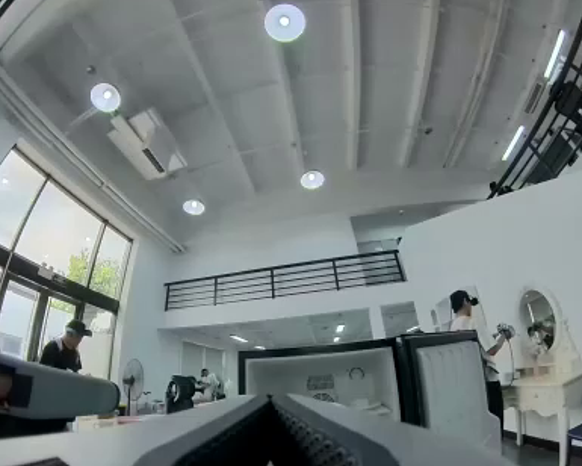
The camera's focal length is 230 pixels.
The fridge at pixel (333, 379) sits 628 mm from the camera.
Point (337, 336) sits 4999 mm from the camera.
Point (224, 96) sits 3863 mm from the camera.
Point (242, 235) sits 5534 mm from the camera.
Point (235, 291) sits 4797 mm from the camera.
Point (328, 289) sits 4498 mm from the camera.
